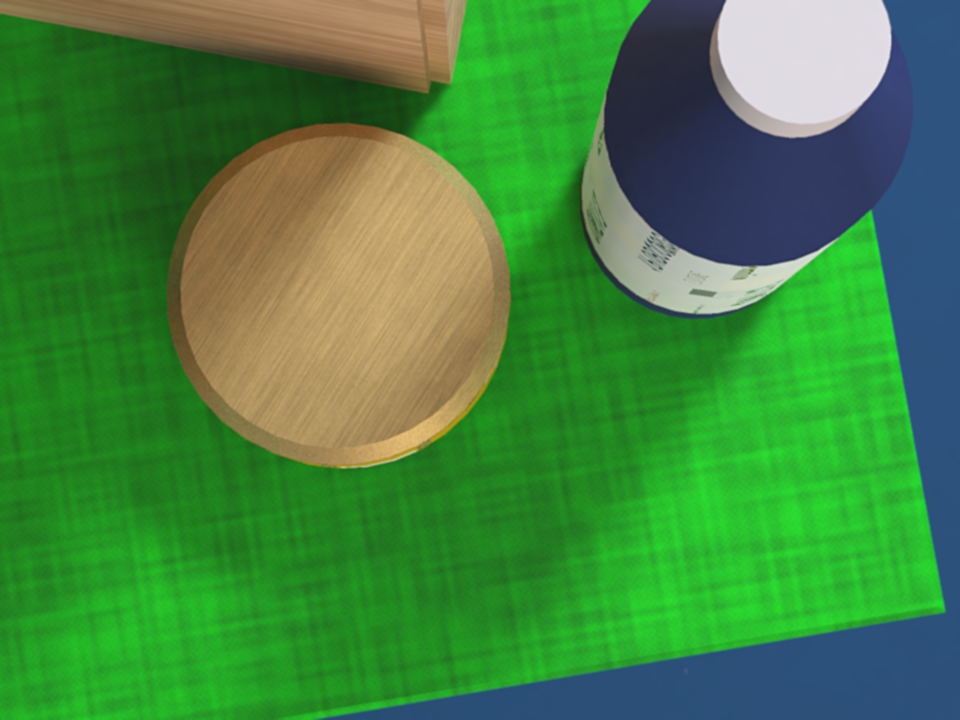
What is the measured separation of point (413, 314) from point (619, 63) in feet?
0.383

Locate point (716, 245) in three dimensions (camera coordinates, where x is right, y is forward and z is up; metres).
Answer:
(0.047, 0.424, 0.023)

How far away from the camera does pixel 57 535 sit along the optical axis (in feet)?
1.814

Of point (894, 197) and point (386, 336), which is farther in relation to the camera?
point (894, 197)

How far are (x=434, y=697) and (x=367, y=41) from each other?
0.169m

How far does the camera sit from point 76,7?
1.763 feet

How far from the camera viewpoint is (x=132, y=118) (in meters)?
0.561

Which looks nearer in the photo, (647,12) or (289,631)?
(647,12)

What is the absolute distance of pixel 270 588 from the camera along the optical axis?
1.810 ft

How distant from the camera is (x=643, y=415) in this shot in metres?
0.555

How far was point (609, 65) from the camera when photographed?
1.844ft

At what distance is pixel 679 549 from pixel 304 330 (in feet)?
0.375

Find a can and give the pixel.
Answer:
[339,295]

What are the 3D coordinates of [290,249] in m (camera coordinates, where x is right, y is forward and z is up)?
(-0.047, 0.523, 0.027)

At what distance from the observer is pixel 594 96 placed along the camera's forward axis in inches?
22.10

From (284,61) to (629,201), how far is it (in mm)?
146

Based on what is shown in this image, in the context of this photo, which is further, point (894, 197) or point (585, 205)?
point (894, 197)

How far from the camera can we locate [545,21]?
563 millimetres
